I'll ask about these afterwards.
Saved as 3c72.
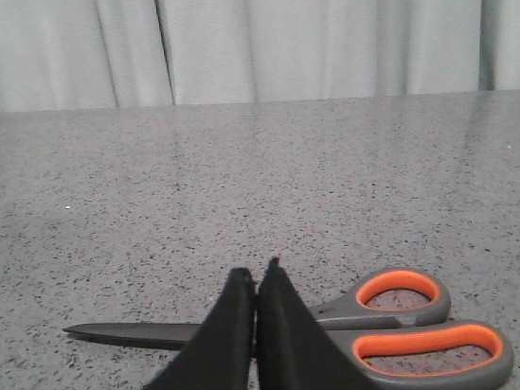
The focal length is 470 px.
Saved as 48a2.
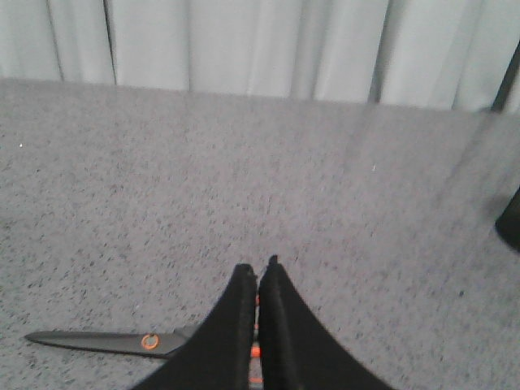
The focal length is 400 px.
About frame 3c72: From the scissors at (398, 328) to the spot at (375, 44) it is 45 centimetres.
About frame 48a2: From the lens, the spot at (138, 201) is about 39 centimetres away.
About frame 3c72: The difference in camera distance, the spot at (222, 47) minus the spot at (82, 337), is 34 centimetres.
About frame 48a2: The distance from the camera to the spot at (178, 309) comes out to 30 centimetres.
